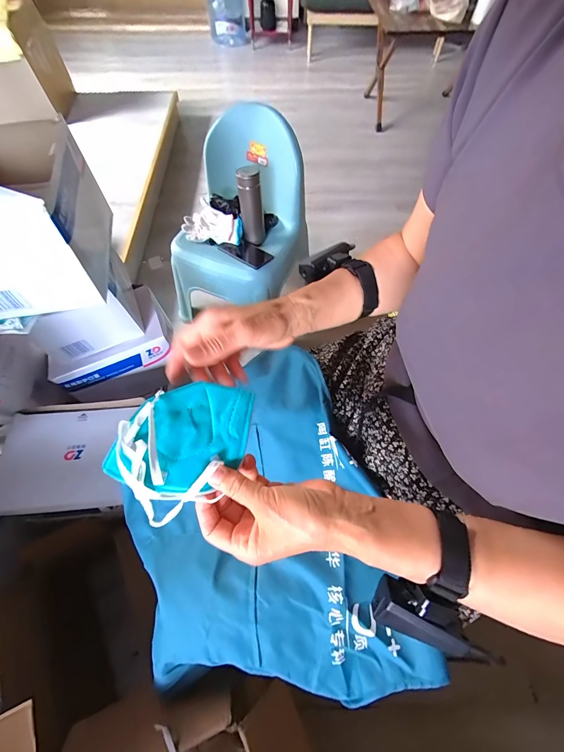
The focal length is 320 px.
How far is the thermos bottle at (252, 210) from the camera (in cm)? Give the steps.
Edges: (246, 166), (255, 246)
Physical span ≈ 22.3 cm
Apparent span = √((255 - 246)² + (246 - 166)²) = 81 px
Distance from the camera = focal length · physical span / apparent span = 320 · 22.3 / 81 = 88.1 cm
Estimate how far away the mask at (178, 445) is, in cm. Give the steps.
Edges: (106, 456), (245, 456)
Physical span ≈ 12.7 cm
Apparent span = 245 - 106 = 139 px
Distance from the camera = focal length · physical span / apparent span = 320 · 12.7 / 139 = 29.2 cm
